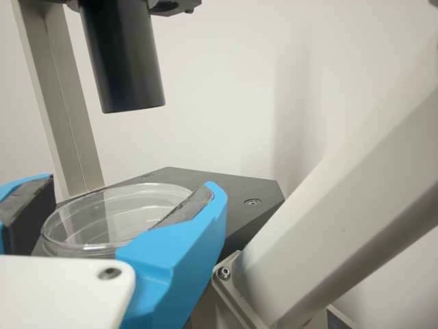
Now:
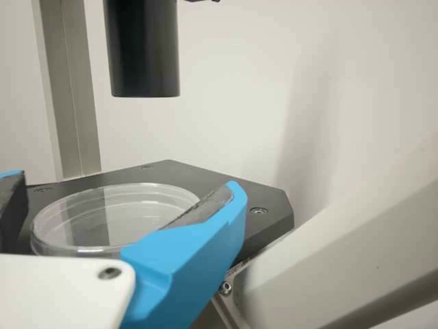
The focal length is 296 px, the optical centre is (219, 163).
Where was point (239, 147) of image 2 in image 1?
[233, 147]
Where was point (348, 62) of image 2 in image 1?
[322, 52]
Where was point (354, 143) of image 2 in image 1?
[338, 128]
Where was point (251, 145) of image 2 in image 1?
[244, 144]
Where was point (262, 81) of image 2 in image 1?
[246, 82]
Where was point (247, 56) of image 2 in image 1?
[228, 60]
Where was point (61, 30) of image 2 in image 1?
[51, 60]
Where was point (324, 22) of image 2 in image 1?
[295, 18]
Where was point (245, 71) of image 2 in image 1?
[228, 74]
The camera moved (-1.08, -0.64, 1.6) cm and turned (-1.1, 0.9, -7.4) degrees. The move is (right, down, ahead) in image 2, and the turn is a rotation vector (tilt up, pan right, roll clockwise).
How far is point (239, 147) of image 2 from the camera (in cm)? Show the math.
Match in image 1: (233, 147)
Lens distortion: small
Without the rotation = (233, 147) rotated by (1.1, -0.9, 7.4) degrees = (231, 143)
Shift in x = 231 - 239 = -8 px, too small to triangulate
Estimated depth ~ 41.6 cm
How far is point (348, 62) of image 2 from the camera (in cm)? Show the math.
Match in image 1: (322, 52)
Lens distortion: small
Without the rotation = (322, 52) rotated by (1.1, -0.9, 7.4) degrees = (331, 60)
Shift in x = 331 - 348 = -17 px
Pixels from centre = 331 - 219 = 112 px
Depth = (focal length * move right - pixels from centre * move ahead) / shift = (296 * (-1.08) - 112 * 1.6) / (-17) = (-319.68 - 179.2) / (-17) = -498.88 / (-17) = 29.3 cm
